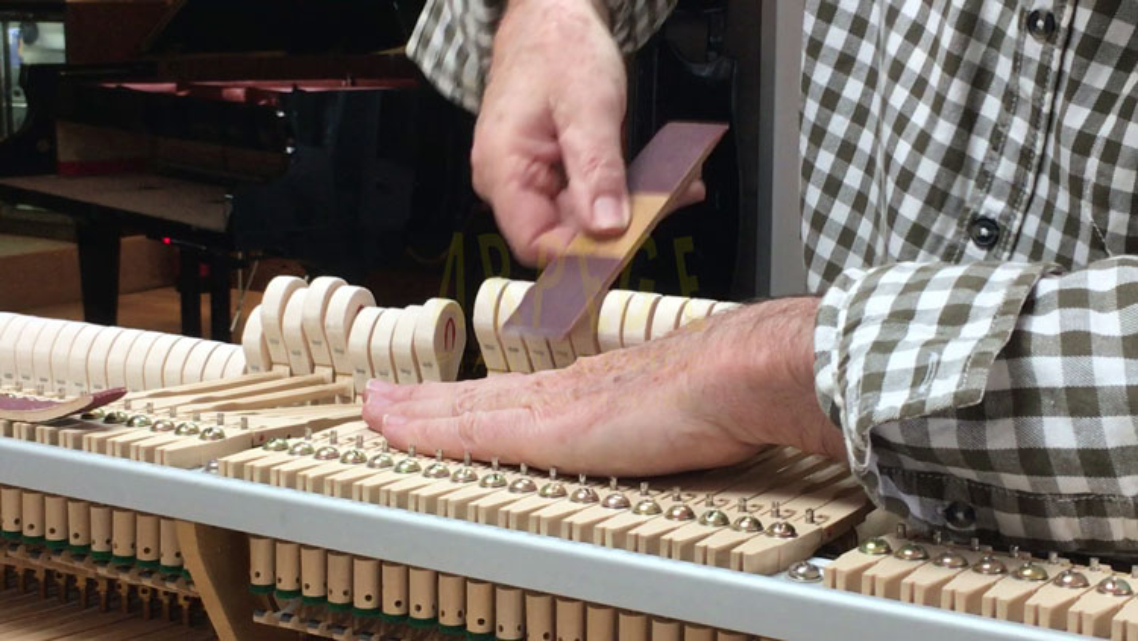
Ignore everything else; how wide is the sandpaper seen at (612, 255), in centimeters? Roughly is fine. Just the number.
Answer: 3
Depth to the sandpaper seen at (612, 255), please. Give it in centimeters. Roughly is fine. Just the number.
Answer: 121
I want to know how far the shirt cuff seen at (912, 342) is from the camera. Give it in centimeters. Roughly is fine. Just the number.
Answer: 108
